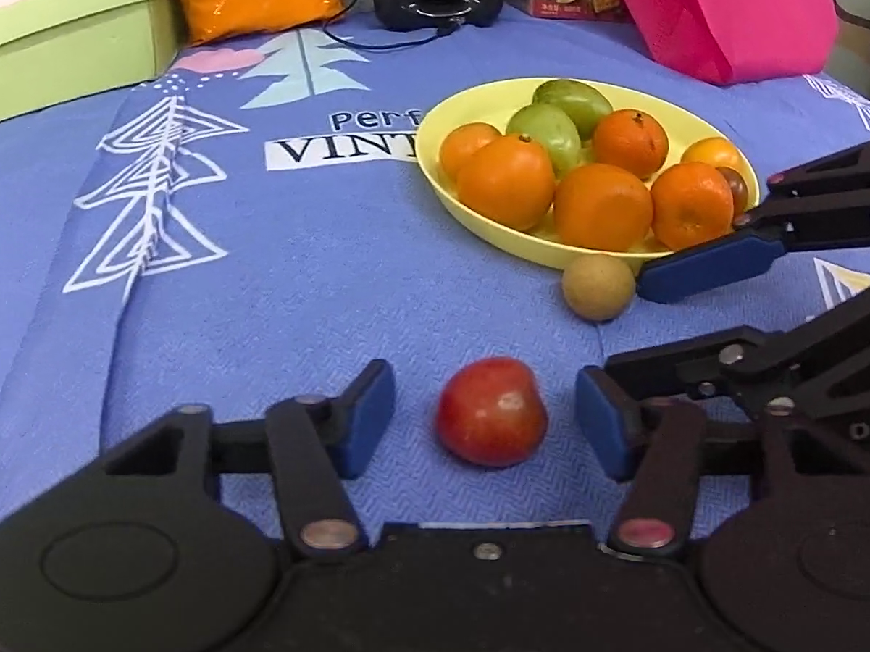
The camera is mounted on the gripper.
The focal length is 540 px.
Is the claim 'the green fruit @ <583, 102> is nearer the camera than the red tomato @ <491, 409>' true?
no

If this photo were printed on thin paper and viewed from the back against a light, which side would the blue cloth @ <225, 233> be on, left or right?
right

